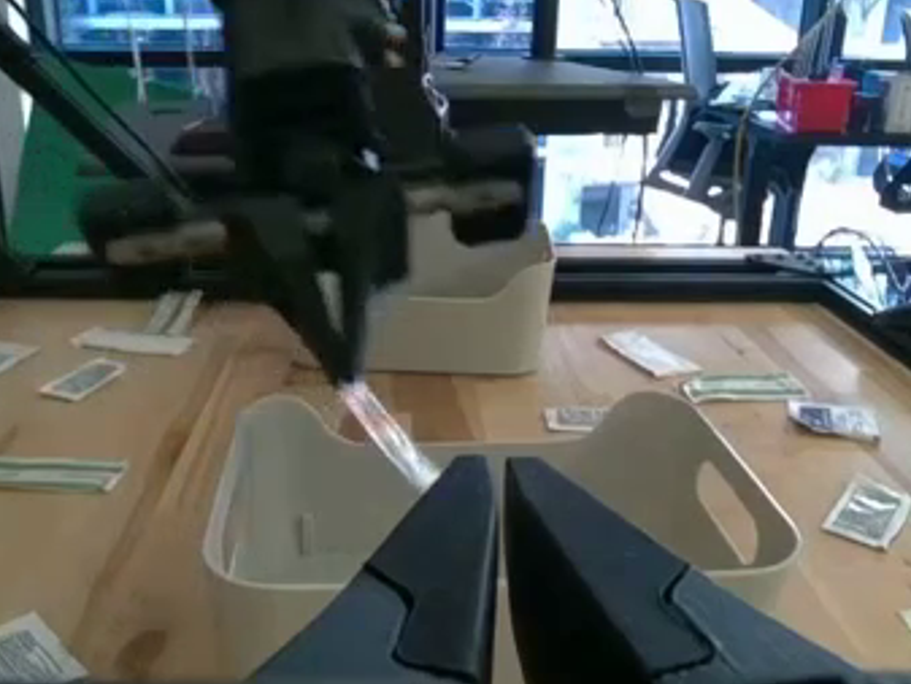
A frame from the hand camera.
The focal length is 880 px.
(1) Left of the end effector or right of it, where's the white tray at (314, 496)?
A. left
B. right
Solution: A. left
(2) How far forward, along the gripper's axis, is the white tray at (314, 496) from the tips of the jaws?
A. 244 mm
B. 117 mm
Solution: A. 244 mm
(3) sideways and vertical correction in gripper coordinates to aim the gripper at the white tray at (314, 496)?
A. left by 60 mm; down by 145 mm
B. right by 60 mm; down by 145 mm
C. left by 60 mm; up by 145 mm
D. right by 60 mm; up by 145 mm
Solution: A. left by 60 mm; down by 145 mm
